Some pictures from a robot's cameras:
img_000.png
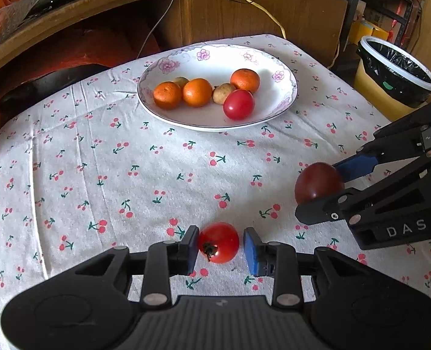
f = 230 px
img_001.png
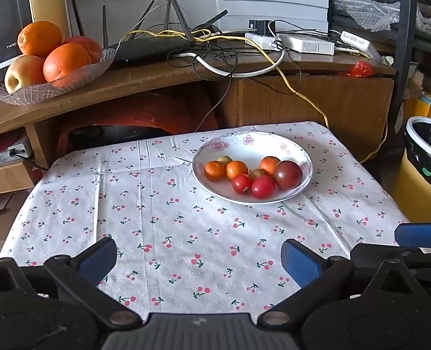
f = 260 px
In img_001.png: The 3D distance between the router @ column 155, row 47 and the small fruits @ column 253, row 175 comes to 364 mm.
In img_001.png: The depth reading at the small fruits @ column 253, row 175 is 370 mm.
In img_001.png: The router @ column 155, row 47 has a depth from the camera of 509 mm.
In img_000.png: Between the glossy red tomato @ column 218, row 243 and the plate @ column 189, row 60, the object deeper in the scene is the plate.
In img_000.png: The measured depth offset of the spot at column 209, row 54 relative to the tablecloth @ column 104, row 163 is 83 mm.
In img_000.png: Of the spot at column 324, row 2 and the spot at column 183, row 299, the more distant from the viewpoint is the spot at column 324, row 2.
